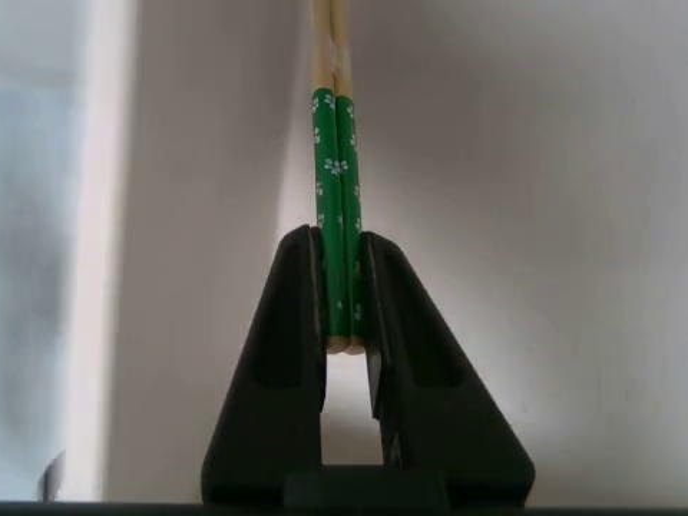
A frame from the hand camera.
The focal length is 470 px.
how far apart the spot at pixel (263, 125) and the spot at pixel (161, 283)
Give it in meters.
0.103 m.

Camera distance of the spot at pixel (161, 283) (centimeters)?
16.4 cm.

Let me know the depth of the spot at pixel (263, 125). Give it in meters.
0.230 m.

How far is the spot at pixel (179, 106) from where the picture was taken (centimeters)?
16.0 cm.

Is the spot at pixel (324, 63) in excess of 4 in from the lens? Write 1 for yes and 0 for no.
1

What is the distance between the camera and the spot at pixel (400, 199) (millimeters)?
254 mm.

